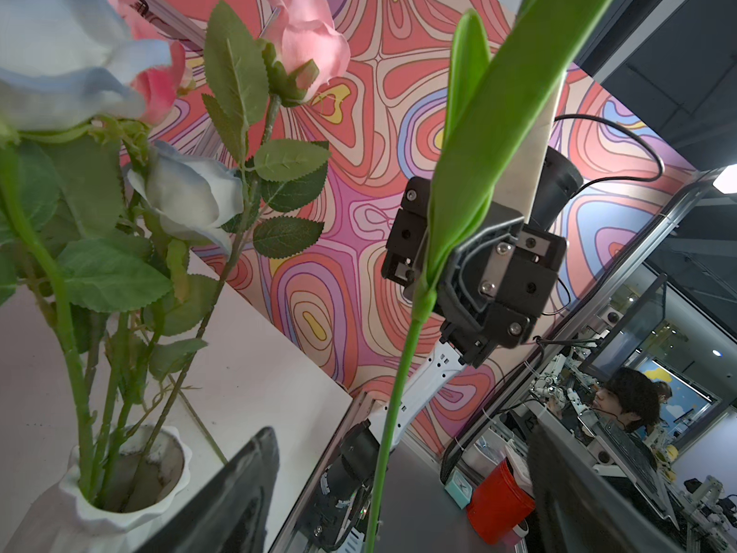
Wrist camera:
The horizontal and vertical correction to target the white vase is 0.204 m left and 0.126 m down.
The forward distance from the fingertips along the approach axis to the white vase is 0.040 m.
